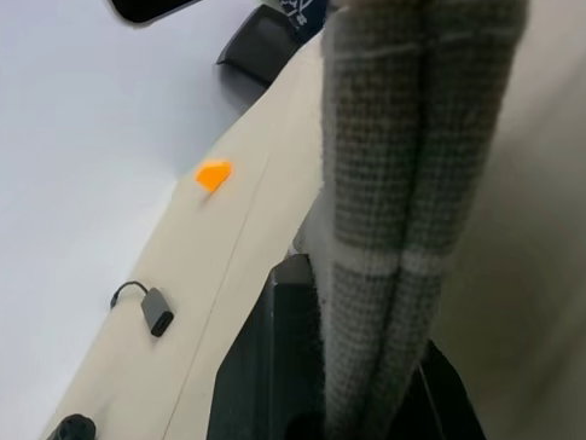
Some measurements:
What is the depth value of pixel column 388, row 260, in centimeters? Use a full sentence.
The z-distance from the camera to pixel column 388, row 260 is 5.6 cm.

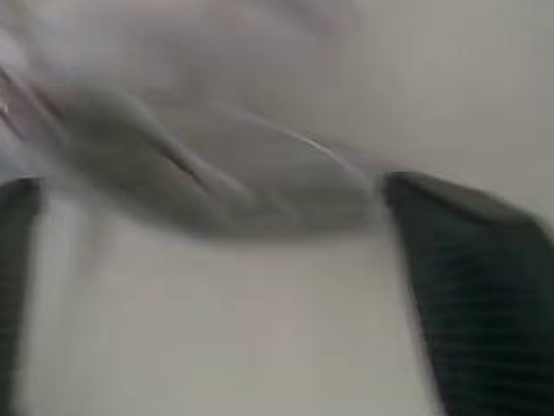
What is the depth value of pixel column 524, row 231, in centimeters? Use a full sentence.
The z-distance from the camera to pixel column 524, row 231 is 7.9 cm.

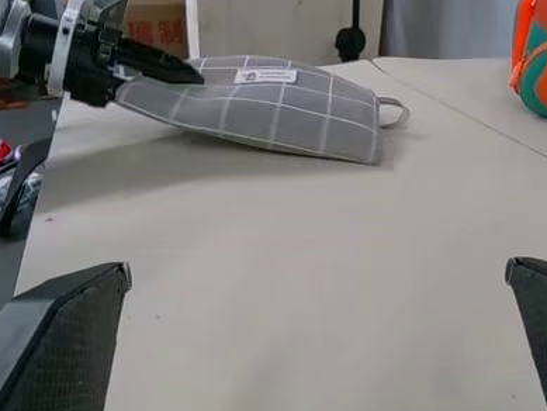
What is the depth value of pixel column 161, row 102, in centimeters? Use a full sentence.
The z-distance from the camera to pixel column 161, row 102 is 44.5 cm.

